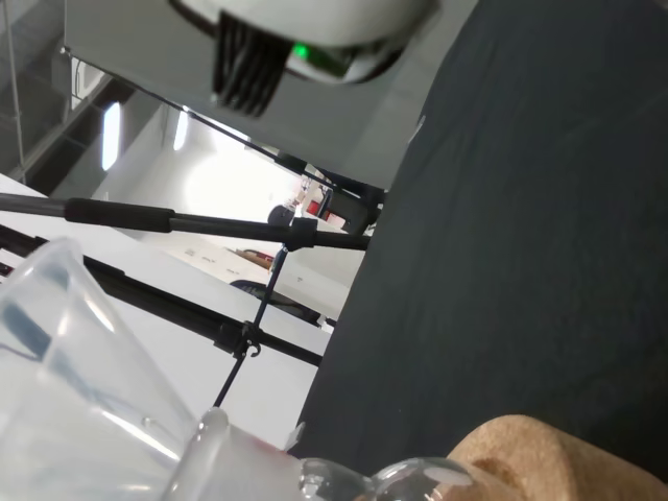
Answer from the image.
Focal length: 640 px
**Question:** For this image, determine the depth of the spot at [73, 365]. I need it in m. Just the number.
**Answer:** 0.11

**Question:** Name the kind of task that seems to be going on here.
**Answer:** Handling labware

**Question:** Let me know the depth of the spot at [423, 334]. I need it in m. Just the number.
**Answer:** 0.35

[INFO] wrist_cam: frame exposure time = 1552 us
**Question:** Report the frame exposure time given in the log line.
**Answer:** 1552 us

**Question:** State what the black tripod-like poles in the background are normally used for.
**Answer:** Poles like these are normally used to hold up equipment such as cameras or lights.

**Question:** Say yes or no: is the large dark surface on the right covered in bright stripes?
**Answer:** No

